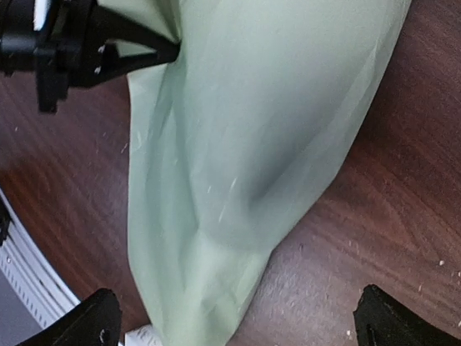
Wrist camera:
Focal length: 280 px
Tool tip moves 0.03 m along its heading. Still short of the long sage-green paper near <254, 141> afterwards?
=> Yes.
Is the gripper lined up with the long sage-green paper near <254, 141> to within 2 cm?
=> No.
